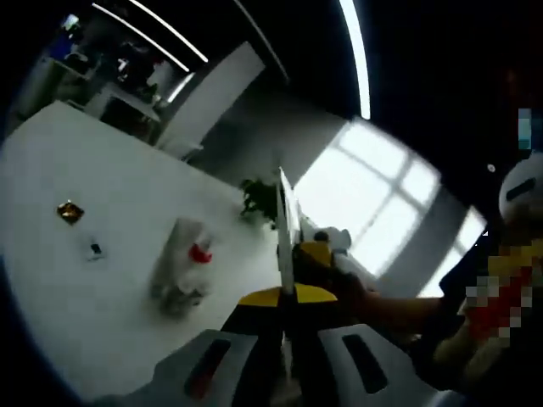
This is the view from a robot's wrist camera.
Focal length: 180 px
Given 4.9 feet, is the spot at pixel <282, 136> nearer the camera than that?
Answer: No.
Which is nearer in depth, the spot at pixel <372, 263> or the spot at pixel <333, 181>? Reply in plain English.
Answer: It's the spot at pixel <372, 263>.
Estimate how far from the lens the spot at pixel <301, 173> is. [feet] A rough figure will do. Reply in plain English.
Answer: Approximately 9 feet.
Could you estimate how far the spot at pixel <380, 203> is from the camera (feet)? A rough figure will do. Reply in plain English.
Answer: 7 feet or so.
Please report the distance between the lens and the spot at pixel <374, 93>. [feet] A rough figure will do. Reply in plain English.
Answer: Close to 7 feet.
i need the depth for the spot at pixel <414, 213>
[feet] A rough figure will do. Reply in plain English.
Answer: That's 6 feet.
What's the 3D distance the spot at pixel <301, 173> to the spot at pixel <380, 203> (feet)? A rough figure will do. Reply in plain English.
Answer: Best guess: 4 feet.
